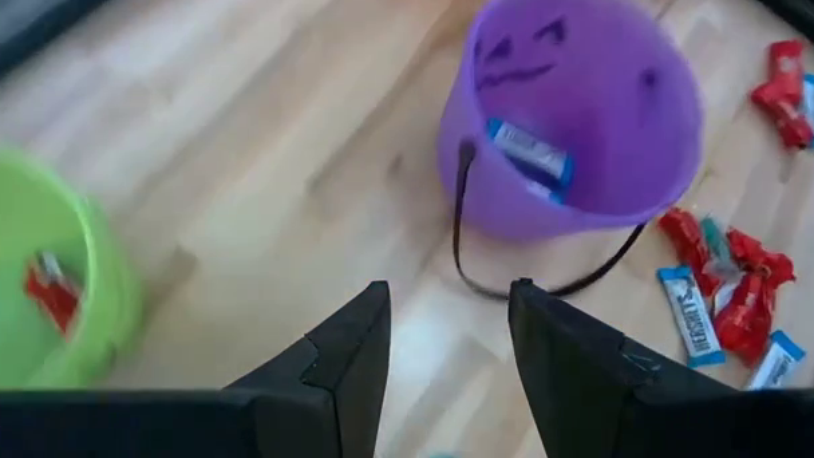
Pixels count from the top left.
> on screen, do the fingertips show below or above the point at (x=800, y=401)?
Above
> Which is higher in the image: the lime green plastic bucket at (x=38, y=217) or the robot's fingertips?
The lime green plastic bucket at (x=38, y=217)
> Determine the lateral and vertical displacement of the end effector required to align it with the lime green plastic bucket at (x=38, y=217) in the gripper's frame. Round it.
Left by 0.25 metres and down by 0.04 metres
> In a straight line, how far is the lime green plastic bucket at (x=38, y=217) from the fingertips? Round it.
Roughly 0.30 metres
